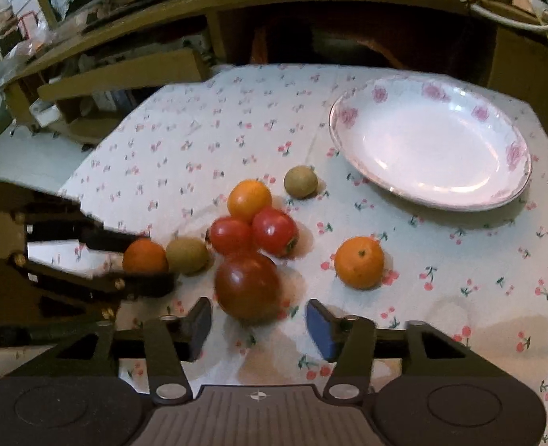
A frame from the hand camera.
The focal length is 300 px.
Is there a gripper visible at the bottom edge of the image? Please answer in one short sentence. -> Yes, a black gripper is visible at the bottom edge.
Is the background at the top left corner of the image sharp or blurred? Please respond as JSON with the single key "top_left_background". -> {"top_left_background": "blurred"}
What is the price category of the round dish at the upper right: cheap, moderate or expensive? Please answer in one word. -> Unknown
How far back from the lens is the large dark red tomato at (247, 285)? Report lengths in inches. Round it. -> The large dark red tomato at (247, 285) has a depth from the camera of 6 inches.
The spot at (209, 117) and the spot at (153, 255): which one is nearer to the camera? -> From the camera's viewpoint, the closer of the spot at (209, 117) and the spot at (153, 255) is the spot at (153, 255).
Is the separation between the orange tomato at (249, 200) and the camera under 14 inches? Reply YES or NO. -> YES
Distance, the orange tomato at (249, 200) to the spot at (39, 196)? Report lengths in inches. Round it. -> From the orange tomato at (249, 200) to the spot at (39, 196) it is 6 inches.
